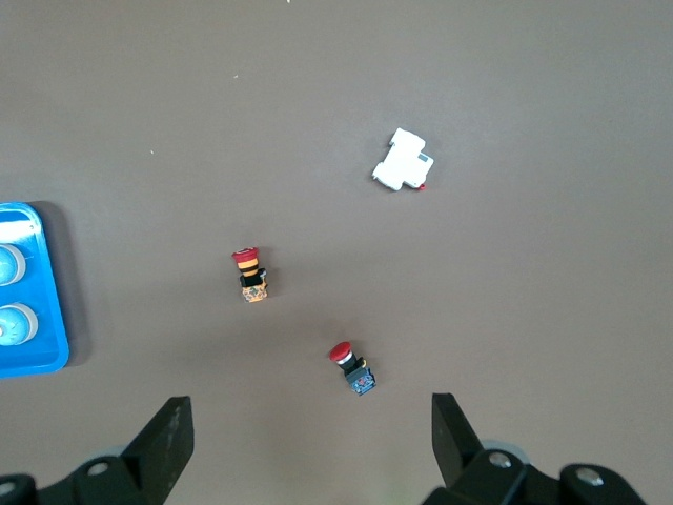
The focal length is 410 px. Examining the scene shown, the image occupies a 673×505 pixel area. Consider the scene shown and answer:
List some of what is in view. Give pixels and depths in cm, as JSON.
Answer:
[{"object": "tray", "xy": [53, 317], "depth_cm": 60.6}]

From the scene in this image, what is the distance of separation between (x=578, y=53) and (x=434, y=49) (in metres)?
0.20

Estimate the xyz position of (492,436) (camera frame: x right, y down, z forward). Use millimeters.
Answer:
(250, 295, 656)

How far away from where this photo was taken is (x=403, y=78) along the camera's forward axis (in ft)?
1.91

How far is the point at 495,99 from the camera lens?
584mm

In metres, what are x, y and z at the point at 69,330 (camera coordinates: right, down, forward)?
(-0.432, 0.123, 0.648)

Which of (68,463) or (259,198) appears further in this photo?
(68,463)

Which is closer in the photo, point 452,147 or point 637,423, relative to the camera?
point 452,147

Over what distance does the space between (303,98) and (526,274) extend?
42.5 centimetres

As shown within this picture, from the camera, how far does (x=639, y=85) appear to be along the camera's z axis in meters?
0.57

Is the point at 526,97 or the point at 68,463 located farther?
the point at 68,463

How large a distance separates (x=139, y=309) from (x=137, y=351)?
7.0cm

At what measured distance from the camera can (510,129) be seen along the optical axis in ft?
1.93

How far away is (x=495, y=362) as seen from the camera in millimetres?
639

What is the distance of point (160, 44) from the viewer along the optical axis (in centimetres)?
58.5

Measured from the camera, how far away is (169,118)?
599mm

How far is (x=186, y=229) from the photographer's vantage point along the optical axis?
0.62 meters

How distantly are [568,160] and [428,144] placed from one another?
0.679 feet
